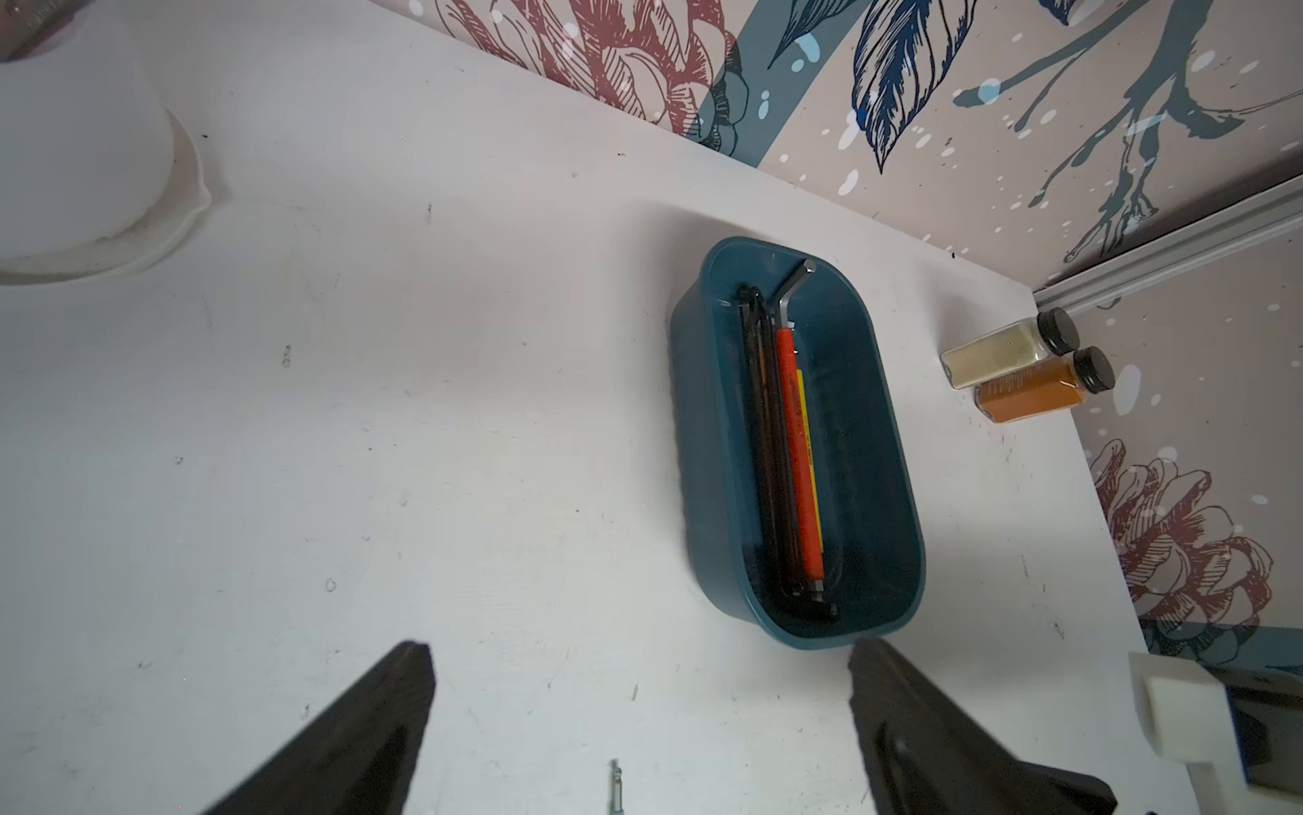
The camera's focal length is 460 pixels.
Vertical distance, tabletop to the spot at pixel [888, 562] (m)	0.047
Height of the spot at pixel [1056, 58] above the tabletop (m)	0.182
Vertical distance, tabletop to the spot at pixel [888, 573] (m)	0.047
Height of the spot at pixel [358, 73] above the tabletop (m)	0.000
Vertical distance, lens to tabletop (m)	0.272
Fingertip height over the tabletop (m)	0.177
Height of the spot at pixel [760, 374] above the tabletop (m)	0.025
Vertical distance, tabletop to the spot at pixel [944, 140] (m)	0.090
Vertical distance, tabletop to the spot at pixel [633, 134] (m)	0.000
